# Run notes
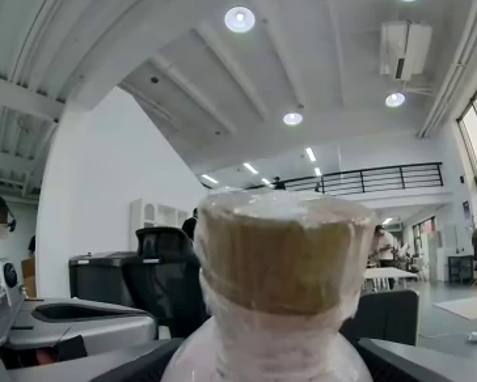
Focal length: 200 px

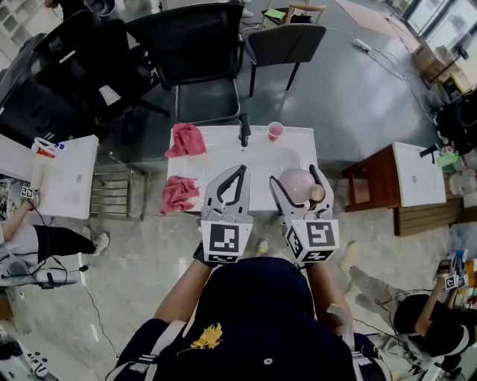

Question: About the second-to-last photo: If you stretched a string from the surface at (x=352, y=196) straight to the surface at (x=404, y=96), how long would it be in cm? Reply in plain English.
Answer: 290 cm

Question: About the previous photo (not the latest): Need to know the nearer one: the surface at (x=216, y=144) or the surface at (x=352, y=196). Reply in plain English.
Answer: The surface at (x=352, y=196) is closer to the camera.

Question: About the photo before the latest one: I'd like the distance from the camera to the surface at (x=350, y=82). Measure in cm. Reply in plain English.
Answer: About 435 cm from the camera.

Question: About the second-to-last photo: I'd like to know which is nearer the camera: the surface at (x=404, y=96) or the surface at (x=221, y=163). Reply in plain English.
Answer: The surface at (x=404, y=96) is the nearer one.

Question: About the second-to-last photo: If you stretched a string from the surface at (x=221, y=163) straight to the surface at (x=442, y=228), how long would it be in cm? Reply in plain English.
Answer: Around 666 cm, point to point.

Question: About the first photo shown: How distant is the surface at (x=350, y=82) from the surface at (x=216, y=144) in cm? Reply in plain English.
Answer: ~420 cm

